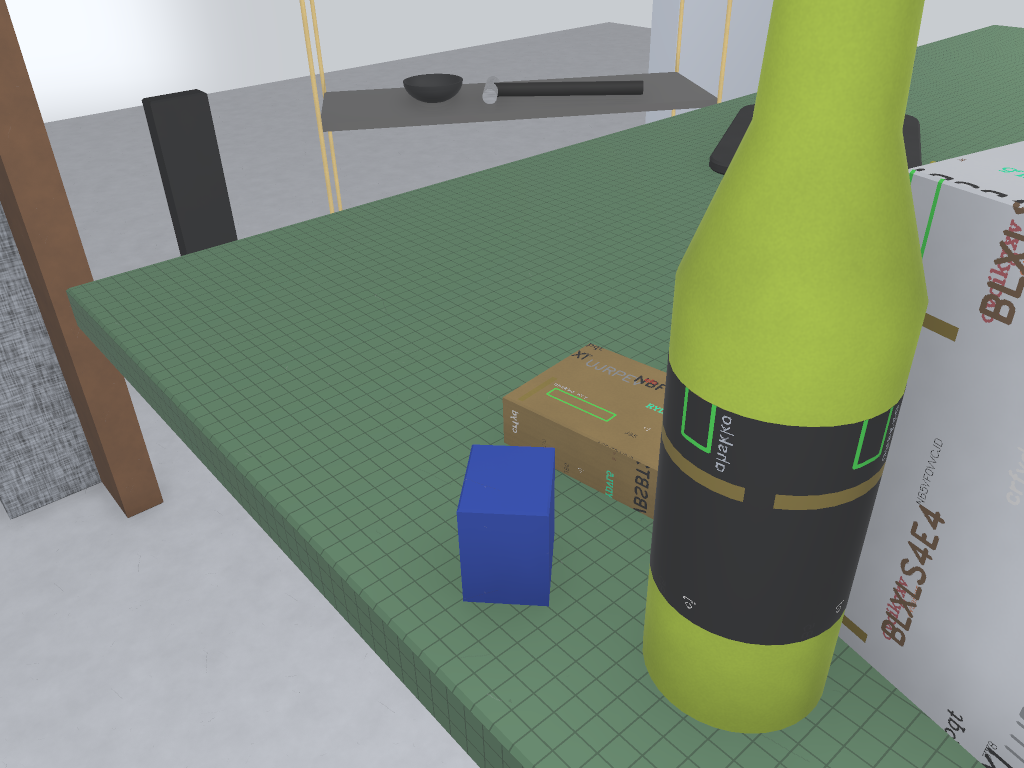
Pixel (553,86) sits 1552mm from the camera.
In this image, pixel (613,400) is behind the block located at (507,525) by roughly 85mm.
The estimated depth of pixel (1014,608) from the camera is 220mm.
Pixel (923,218) has a depth from the camera of 213mm.
Depth-wise, of pixel (655,419) and pixel (717,690), the nearer is pixel (717,690).
Pixel (852,624) is at a depth of 278mm.
